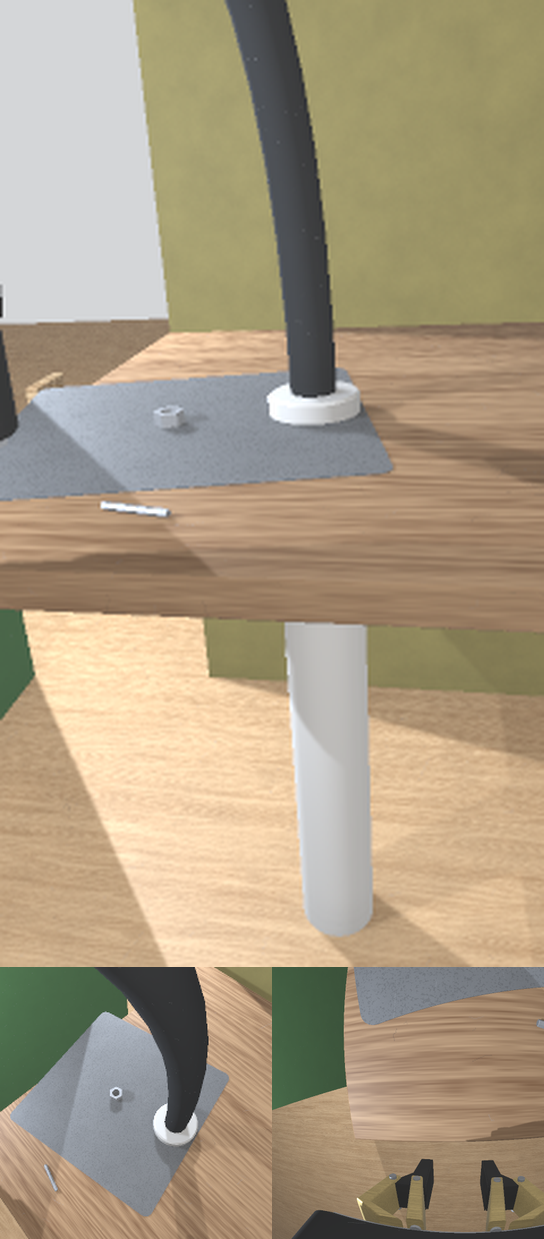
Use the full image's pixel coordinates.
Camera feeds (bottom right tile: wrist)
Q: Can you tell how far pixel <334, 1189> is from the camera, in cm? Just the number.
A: 116.7
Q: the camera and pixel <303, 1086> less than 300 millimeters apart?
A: no
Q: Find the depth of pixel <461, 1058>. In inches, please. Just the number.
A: 5.3
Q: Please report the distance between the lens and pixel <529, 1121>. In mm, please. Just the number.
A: 131
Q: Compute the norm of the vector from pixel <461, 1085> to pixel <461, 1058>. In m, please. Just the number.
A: 0.021
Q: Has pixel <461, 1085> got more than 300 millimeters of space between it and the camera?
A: no
